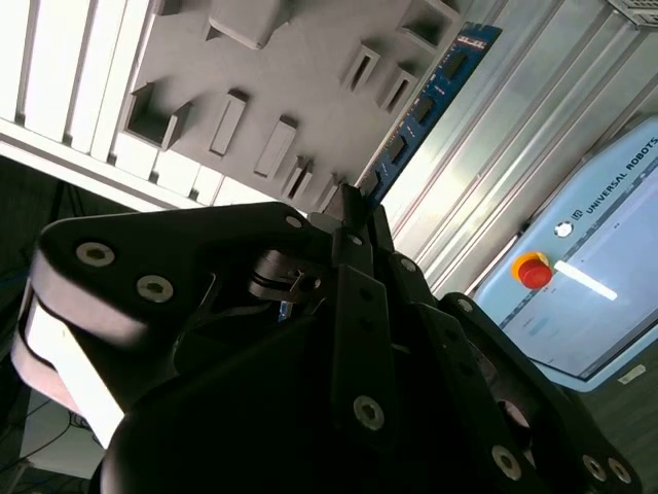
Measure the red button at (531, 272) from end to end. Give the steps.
Real size ≈ 3.1 cm
Edges: (523, 263), (545, 286)
Size in the image = √((545 − 523)² + (286 − 263)²) = 32 px
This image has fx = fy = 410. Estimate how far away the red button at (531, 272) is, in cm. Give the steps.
Depth = focal length × real size / size in the image = 410 × 3.1 / 32 = 39.7 cm
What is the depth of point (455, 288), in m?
0.464
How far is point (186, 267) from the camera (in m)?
0.082
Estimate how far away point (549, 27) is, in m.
0.324
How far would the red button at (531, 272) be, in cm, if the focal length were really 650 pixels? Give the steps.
Depth = focal length × real size / size in the image = 650 × 3.1 / 32 = 63.0 cm
